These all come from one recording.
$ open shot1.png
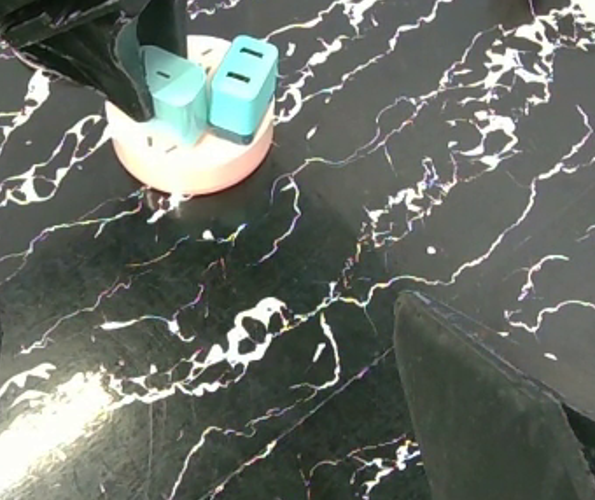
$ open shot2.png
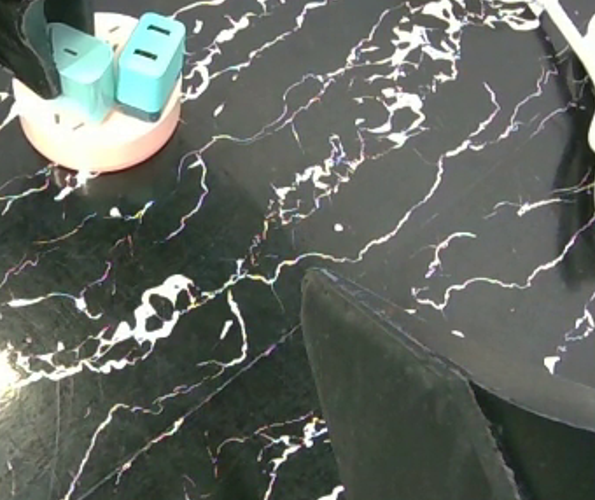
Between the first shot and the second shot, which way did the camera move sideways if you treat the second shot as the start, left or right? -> left
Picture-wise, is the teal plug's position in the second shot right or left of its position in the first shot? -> left
